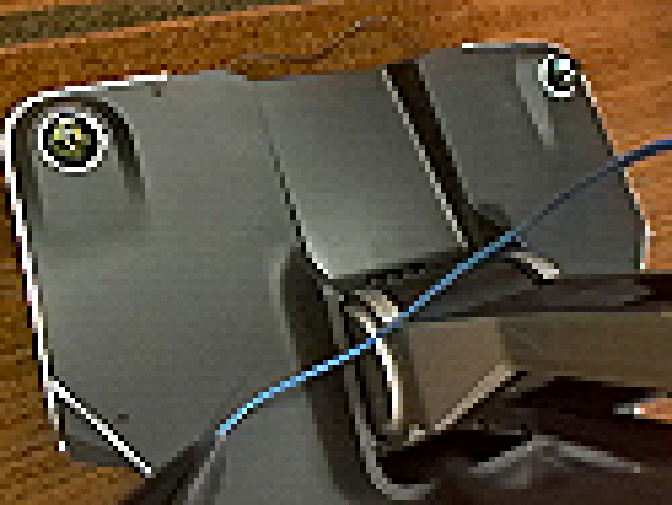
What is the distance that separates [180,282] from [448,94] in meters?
0.358

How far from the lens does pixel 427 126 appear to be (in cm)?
54.7

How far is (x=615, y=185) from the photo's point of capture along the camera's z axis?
0.611 m

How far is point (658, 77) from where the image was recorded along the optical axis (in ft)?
3.668

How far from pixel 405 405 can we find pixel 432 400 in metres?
0.023

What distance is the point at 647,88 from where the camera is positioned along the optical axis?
3.607 feet

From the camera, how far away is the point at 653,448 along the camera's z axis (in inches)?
9.67

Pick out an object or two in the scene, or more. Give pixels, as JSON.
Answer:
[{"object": "thin blue cable", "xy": [432, 292]}]

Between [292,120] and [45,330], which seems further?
[292,120]

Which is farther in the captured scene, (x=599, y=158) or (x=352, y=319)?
(x=599, y=158)

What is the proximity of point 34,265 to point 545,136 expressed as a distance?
0.546 meters

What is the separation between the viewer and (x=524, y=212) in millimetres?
548

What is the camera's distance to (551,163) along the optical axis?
1.907 ft

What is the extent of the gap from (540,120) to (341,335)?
382mm

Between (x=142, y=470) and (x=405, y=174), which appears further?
(x=405, y=174)

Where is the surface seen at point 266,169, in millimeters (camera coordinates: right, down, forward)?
(-65, -77, 444)

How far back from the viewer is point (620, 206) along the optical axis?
60.2 cm

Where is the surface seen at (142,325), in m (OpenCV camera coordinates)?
(-0.157, 0.059, 0.384)
